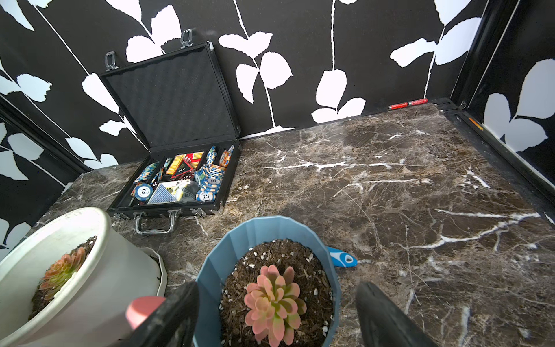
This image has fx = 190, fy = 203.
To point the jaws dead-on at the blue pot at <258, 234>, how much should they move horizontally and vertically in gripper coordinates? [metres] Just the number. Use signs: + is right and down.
[-0.022, 0.076]
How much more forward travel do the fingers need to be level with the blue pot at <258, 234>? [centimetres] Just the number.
12.2
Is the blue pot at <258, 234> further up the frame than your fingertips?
yes
